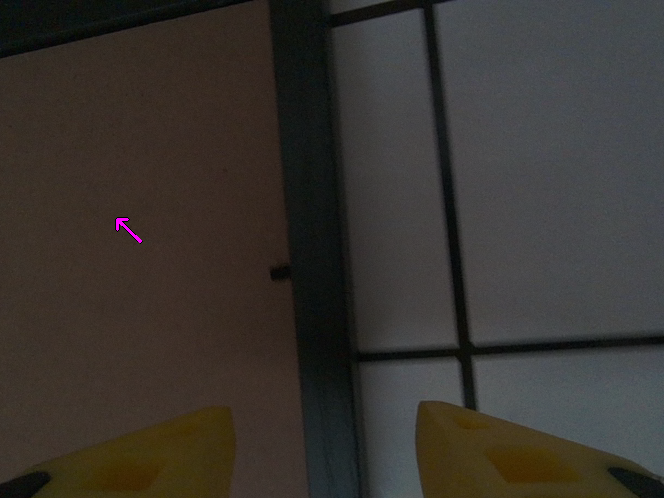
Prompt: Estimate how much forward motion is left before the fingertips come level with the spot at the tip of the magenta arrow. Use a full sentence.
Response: The fingertips would come level with the spot at the tip of the magenta arrow after a forward move of 2.6 in.

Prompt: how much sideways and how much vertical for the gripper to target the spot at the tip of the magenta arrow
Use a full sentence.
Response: Depth aside, aligning with the spot at the tip of the magenta arrow needs a move of 2.6 in to the left and 0.9 in up.

